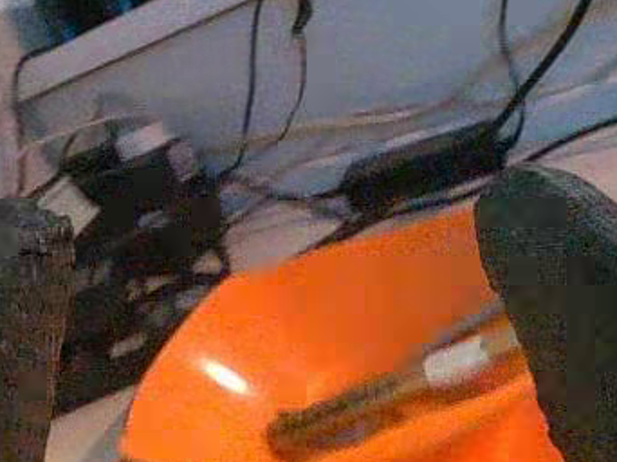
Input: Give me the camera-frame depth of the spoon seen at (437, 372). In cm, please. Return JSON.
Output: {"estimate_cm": 25.2}
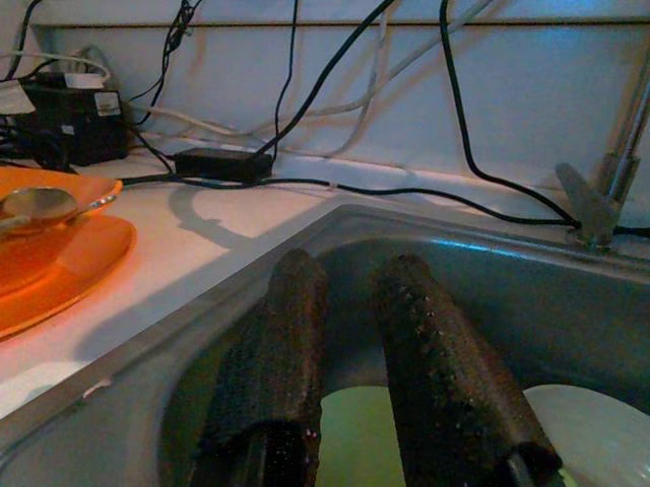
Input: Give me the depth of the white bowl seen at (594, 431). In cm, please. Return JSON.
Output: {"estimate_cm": 34.7}
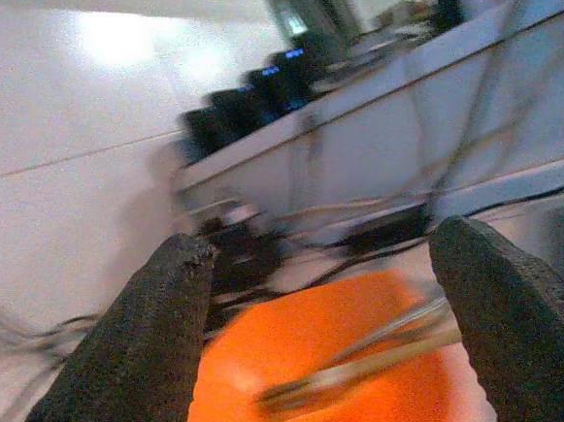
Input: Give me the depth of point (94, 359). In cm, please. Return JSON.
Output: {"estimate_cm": 6.2}
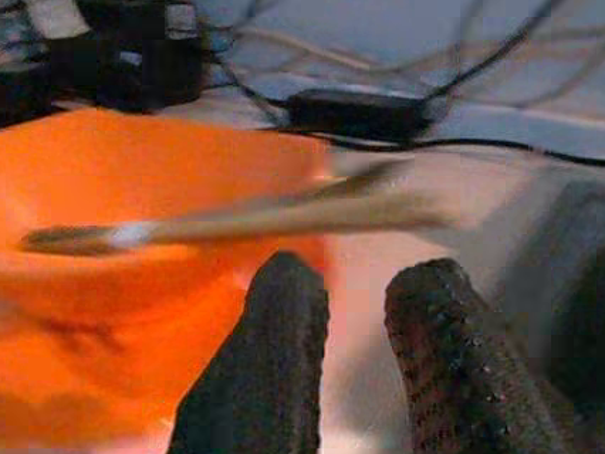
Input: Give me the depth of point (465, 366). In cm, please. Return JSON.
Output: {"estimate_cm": 7.1}
